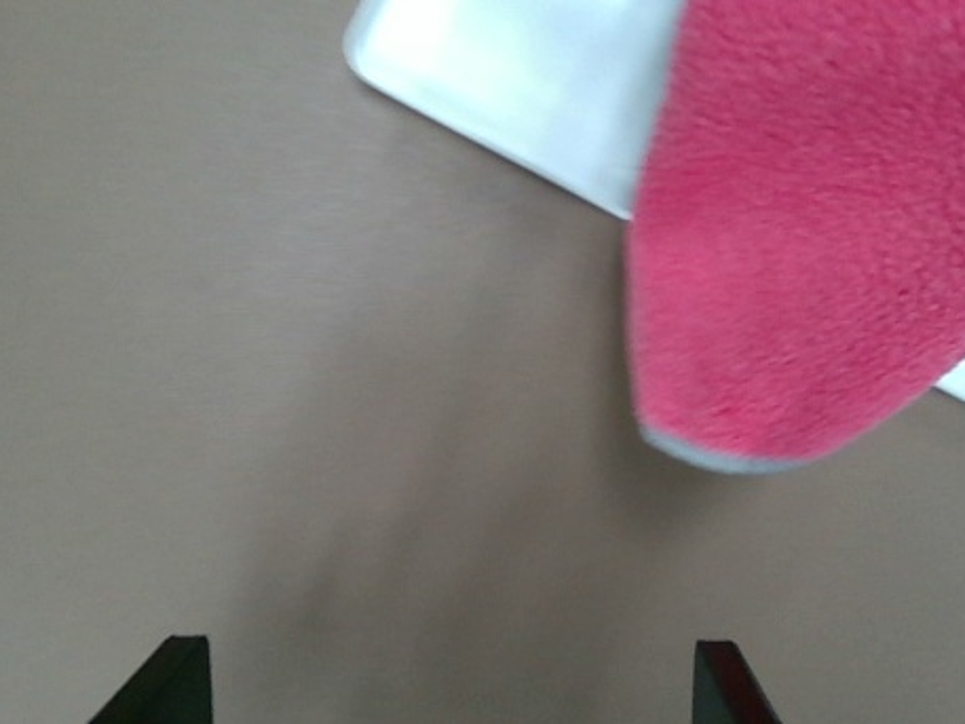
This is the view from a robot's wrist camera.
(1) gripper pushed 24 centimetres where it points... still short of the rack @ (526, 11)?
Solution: no
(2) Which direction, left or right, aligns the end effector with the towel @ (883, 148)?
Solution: right
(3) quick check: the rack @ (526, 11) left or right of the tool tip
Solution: right
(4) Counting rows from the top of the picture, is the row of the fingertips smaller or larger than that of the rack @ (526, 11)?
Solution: larger
